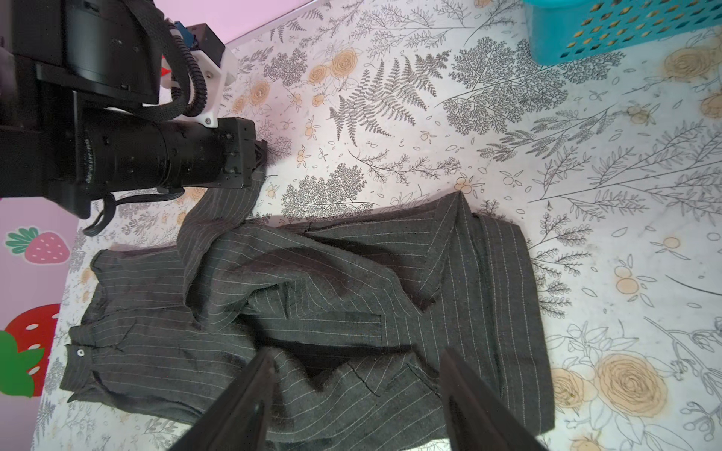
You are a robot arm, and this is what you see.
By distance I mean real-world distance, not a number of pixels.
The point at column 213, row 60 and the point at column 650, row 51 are 0.393 m apart.
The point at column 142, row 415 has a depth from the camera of 0.366 m.
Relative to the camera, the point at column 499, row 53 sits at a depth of 0.265 m.
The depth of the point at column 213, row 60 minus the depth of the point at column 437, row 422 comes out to 0.035 m.
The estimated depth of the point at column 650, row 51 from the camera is 0.215 m.
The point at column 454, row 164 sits 0.260 m from the camera.
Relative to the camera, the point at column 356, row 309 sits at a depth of 0.259 m.
